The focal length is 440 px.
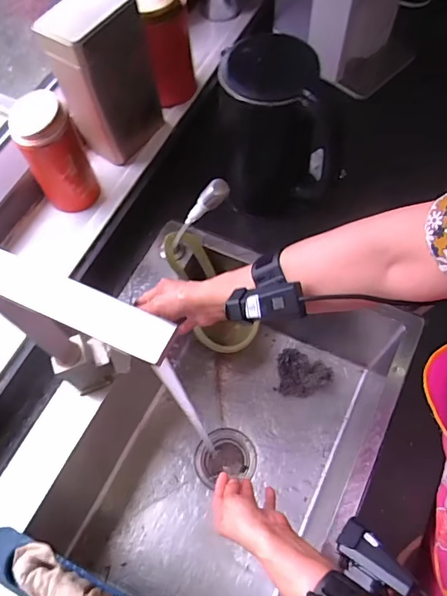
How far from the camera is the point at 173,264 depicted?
0.72 meters

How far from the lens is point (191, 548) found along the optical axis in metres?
0.70

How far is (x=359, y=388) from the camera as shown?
0.81 meters

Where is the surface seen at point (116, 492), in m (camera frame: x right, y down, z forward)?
(-0.187, 0.345, 0.746)

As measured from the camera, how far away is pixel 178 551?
701 mm

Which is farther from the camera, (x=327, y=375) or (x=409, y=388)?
(x=327, y=375)

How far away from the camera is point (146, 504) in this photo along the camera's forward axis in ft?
2.42

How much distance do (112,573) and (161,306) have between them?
1.575ft

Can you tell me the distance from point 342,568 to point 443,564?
17.5cm

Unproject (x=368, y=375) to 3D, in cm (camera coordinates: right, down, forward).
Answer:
(27.2, 15.0, 81.5)

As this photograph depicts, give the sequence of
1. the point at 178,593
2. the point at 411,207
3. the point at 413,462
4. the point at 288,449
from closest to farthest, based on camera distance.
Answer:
the point at 411,207, the point at 413,462, the point at 178,593, the point at 288,449

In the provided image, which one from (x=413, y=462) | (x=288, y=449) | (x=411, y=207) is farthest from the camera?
(x=288, y=449)

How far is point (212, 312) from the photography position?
52.6 centimetres

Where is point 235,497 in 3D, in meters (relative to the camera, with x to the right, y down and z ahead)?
(0.013, 0.226, 0.475)

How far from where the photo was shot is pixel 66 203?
2.331ft

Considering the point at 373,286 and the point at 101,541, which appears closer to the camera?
the point at 373,286

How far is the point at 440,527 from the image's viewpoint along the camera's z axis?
494mm

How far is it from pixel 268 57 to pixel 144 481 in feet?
2.25

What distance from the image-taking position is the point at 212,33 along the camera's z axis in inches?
37.48

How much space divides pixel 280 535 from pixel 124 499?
411mm

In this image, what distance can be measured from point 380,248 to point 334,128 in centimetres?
47.7

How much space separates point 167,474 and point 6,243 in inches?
18.61

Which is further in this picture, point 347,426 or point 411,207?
point 347,426
